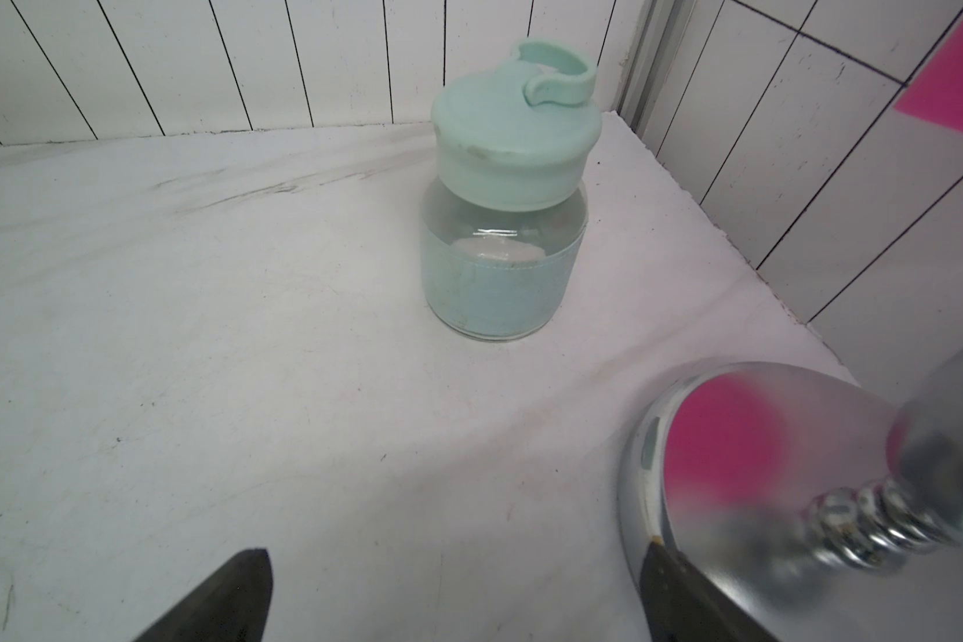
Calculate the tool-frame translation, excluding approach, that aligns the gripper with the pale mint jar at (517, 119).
right: 22mm; up: 94mm

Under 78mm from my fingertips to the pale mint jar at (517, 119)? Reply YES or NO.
NO

